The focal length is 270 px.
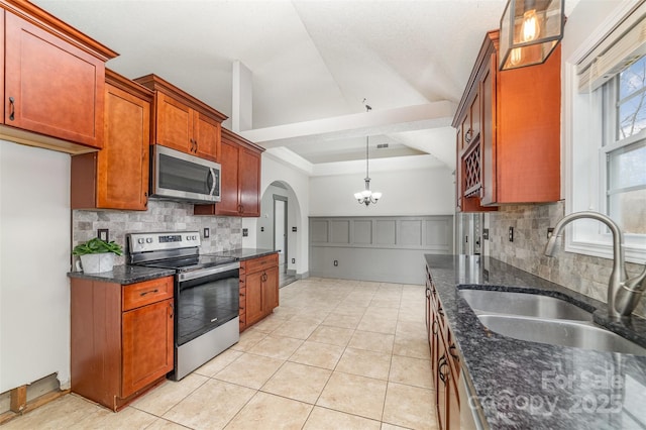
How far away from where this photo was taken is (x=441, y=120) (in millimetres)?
2988

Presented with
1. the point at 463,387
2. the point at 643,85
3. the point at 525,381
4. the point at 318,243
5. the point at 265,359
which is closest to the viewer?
the point at 525,381

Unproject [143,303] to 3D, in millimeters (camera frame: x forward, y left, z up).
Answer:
(1978, 1322, -652)

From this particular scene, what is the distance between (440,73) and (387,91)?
3.19ft

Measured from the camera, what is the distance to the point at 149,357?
2.01 meters

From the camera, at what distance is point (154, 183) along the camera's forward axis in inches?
91.4

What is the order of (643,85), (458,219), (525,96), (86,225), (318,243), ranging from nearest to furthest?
(643,85) → (525,96) → (86,225) → (458,219) → (318,243)

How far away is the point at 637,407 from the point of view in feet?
1.90

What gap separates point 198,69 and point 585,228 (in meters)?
3.97

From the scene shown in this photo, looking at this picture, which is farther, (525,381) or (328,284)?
(328,284)

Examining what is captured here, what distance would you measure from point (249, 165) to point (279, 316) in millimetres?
2126

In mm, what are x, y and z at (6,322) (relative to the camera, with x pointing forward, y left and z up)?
(1792, 2115, -719)

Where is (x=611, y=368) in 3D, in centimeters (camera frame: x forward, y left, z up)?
(73, -78, -42)

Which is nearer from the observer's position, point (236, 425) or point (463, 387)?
point (463, 387)

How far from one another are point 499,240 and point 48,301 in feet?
12.8

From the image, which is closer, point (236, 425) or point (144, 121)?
point (236, 425)

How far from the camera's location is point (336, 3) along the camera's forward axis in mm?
2049

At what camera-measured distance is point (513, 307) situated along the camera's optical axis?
5.41ft

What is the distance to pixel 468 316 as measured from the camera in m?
1.16

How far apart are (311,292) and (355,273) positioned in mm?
1504

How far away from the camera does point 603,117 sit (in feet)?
4.85

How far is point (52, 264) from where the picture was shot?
200cm

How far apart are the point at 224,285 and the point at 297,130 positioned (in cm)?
210
